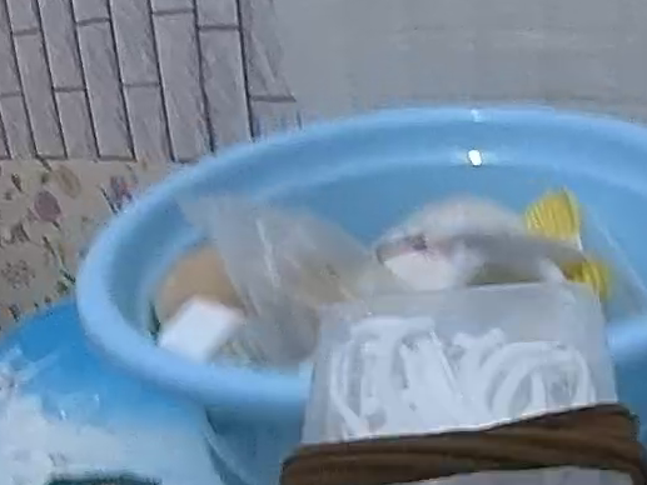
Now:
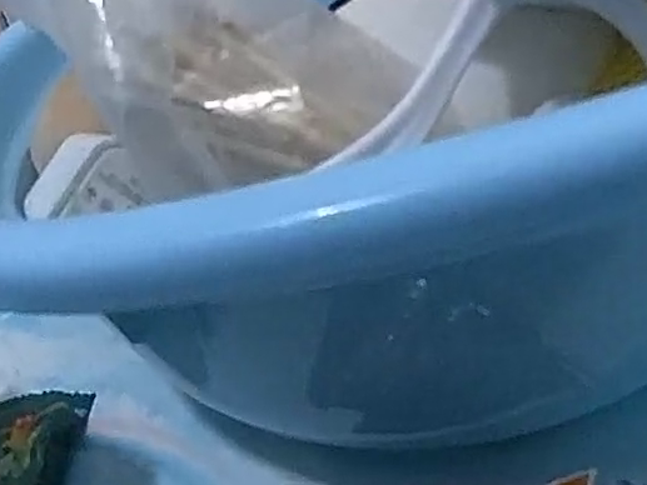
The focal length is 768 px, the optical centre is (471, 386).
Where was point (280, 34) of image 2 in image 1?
[353, 274]
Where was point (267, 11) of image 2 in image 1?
[347, 259]
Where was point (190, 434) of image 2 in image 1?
out of view
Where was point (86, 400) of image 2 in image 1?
out of view
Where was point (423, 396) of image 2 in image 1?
out of view
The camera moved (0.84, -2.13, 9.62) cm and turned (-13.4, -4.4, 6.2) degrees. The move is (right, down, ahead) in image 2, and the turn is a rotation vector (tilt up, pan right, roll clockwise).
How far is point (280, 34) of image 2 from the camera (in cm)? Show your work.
In image 1: (353, 274)
Lens distortion: too large to triangulate
Depth ~ 10.6 cm
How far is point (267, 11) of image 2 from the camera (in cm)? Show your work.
In image 1: (347, 259)
Lens distortion: too large to triangulate
Depth ~ 10.6 cm
